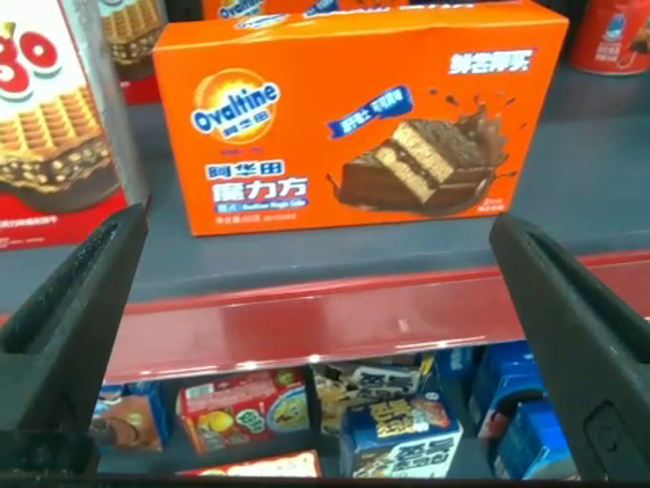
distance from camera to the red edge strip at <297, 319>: 21.4 centimeters
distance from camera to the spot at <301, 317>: 21.4 centimeters
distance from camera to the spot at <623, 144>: 32.6 centimeters
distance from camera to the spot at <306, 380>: 54.9 centimeters
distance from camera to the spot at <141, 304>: 20.2 centimeters
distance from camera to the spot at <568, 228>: 25.1 centimeters
